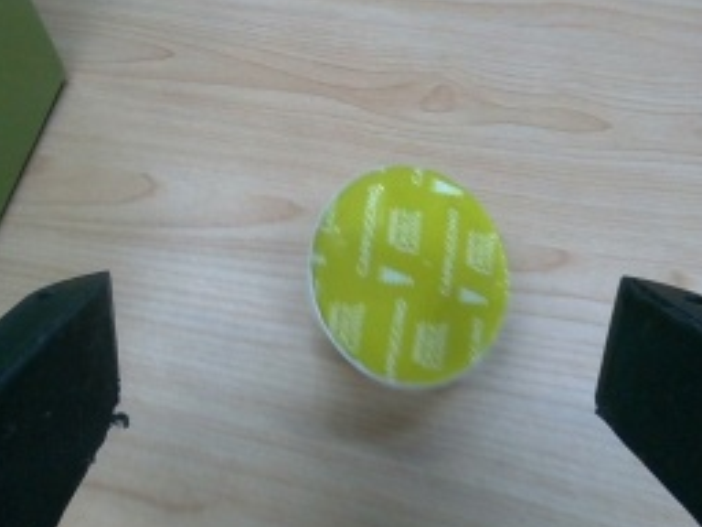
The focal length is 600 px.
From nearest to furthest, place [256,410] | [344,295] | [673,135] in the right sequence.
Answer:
1. [344,295]
2. [256,410]
3. [673,135]

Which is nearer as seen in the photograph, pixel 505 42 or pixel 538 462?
pixel 538 462

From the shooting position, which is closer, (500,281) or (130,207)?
(500,281)

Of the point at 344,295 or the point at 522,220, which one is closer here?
the point at 344,295

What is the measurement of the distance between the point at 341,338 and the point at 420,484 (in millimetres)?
47

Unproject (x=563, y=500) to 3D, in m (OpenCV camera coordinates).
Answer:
(0.052, 0.059, 0.151)

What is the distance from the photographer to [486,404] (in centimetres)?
16.3

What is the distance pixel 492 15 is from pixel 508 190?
89mm

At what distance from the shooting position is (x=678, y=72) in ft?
0.760

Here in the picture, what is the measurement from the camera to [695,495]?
0.261 ft

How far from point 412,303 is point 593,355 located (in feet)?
0.205

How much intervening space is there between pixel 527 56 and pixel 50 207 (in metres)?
0.183

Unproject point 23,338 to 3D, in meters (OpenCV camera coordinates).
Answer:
(-0.040, 0.009, 0.069)

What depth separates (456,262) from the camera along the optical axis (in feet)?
0.492

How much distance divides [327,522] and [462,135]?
0.135 metres

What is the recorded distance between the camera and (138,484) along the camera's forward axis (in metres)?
0.148

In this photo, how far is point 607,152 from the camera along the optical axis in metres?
0.211

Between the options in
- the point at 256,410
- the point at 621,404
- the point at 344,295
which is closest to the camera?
the point at 621,404

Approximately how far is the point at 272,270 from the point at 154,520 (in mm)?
77

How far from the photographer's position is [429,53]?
23.5 cm

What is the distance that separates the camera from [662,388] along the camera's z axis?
0.085 metres

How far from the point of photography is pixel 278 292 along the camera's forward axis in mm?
179

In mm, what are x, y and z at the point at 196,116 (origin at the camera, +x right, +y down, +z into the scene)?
(-57, -53, 215)
